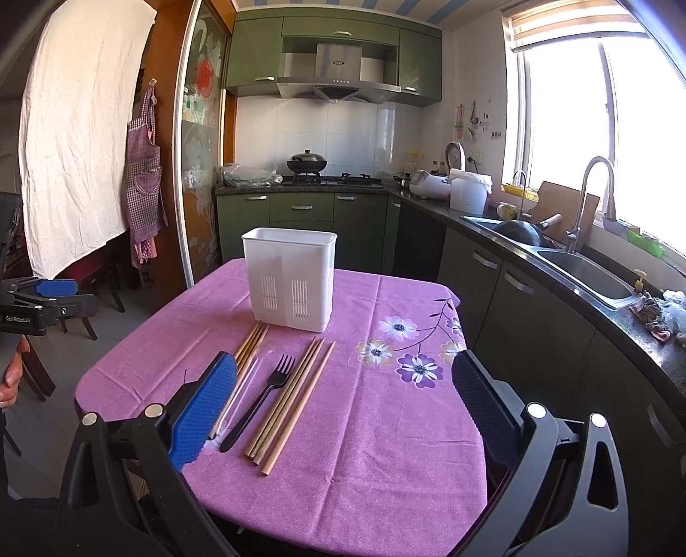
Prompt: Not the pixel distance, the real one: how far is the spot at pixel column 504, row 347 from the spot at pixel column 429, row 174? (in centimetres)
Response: 114.9

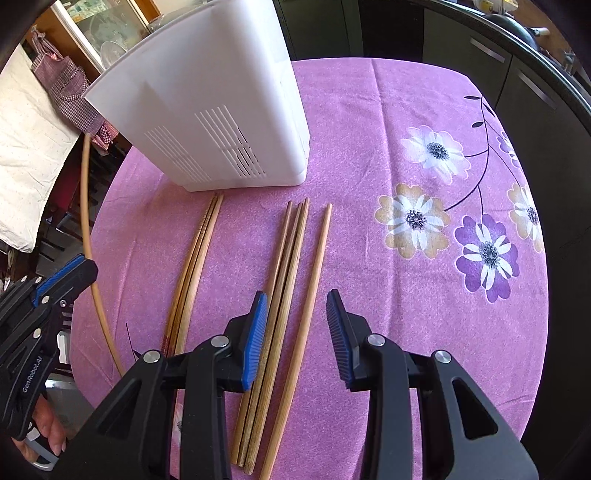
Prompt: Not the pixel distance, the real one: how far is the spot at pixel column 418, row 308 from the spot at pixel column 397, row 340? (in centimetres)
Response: 2.7

